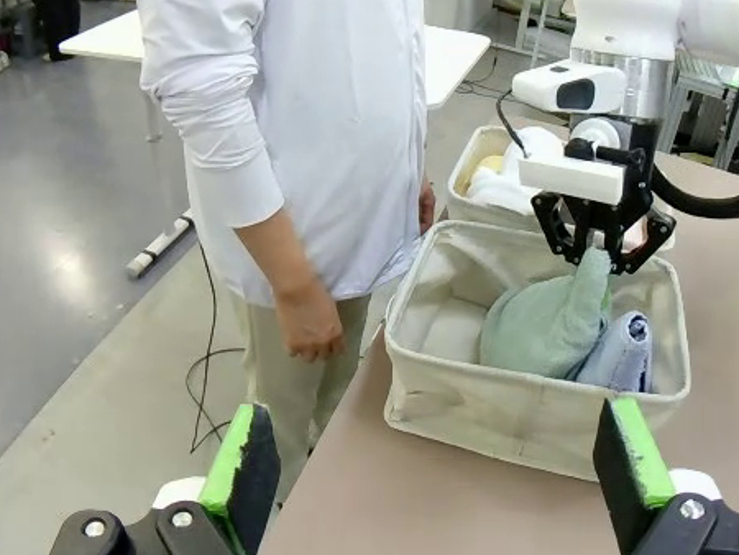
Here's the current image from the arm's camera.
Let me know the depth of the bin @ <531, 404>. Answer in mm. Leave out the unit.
503
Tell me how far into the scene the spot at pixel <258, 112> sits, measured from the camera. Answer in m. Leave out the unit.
0.668
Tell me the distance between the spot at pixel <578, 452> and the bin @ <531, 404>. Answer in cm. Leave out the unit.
8.5
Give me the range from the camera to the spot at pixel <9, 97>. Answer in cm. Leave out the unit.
316.8
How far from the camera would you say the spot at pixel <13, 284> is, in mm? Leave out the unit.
1961
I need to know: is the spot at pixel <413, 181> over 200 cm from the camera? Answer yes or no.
no
